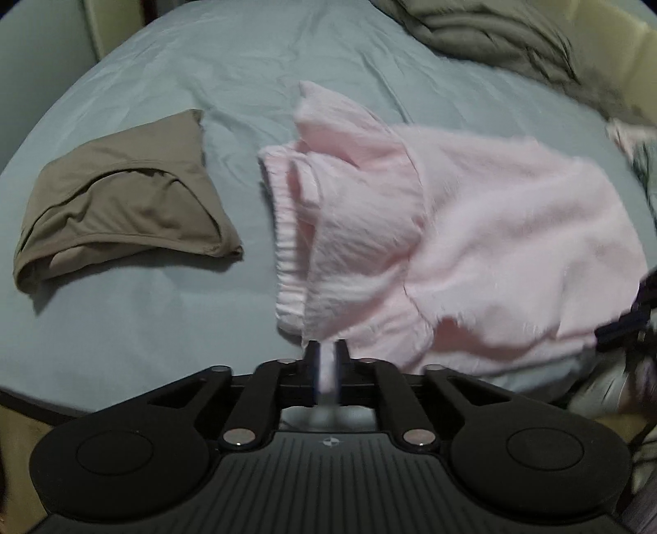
i need the depth for the pink garment located at (492, 229)
(Unit: centimetres) Just the number.
=> 22.1
Am I right that the brown garment located at (123, 197) is closer to the camera than point (76, 354), or not?
=> No
Less than 20 centimetres between the lens and the grey-blue bed sheet located at (246, 73)?
=> No
Is it the case that point (120, 354) lies farther from the camera than point (146, 134)?
=> No
The pink garment located at (492, 229) is how far from the grey-blue bed sheet located at (246, 73), in centimetres? Just the number.
=> 41.0
Estimate how far point (120, 354) lies from point (423, 88) in the physical scene. (Unit: centimetres) Just the number.
=> 51.4
Next, the distance between the brown garment located at (123, 197) and point (76, 354). (Unit: centimetres) Just the number.
=> 13.7
Can you tell me which is farther away, point (423, 88) or point (244, 183)?
=> point (423, 88)
